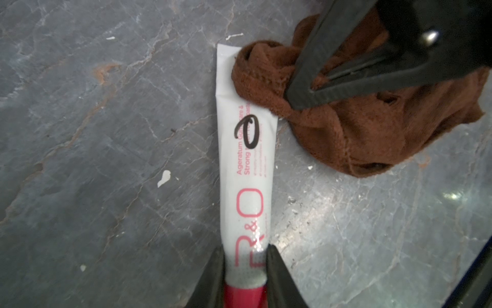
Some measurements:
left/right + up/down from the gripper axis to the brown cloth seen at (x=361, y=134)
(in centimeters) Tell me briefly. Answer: Move 7.6cm right and 4.9cm up.
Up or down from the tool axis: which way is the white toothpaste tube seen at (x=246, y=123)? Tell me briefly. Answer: Go up.
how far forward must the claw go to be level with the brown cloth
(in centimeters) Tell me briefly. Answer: Still 4.4cm.
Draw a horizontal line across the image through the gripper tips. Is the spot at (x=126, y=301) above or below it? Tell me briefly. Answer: In the image, the spot at (x=126, y=301) is below the gripper tips.
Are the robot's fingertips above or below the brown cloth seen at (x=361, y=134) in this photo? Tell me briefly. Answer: In the photo, the robot's fingertips are below the brown cloth seen at (x=361, y=134).
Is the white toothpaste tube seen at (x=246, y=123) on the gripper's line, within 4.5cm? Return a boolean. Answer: false
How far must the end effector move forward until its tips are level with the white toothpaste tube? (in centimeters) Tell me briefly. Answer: About 4.1cm.
